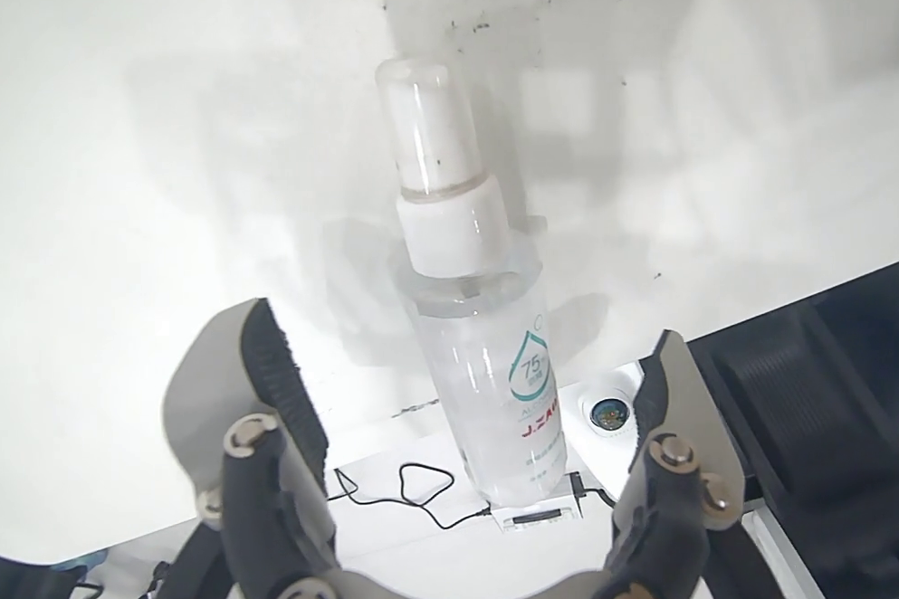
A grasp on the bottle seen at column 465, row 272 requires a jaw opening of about 3.7 centimetres.
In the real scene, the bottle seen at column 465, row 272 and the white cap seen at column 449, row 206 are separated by 1.6 centimetres, point to point.
